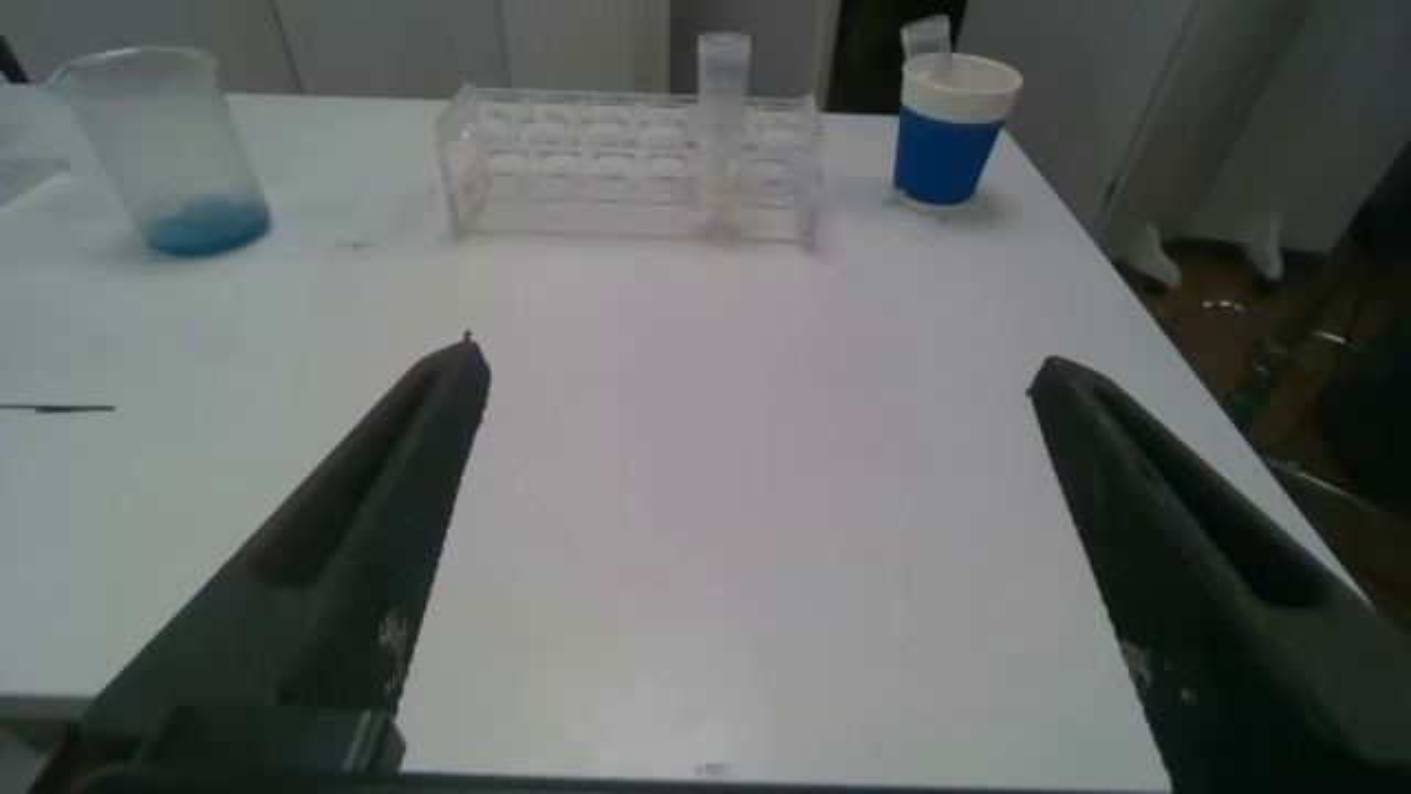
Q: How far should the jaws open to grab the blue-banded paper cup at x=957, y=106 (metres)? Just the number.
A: 0.064
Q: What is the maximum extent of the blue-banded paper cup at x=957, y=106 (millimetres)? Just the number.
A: 104
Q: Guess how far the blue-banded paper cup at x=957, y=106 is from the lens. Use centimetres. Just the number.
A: 45.8
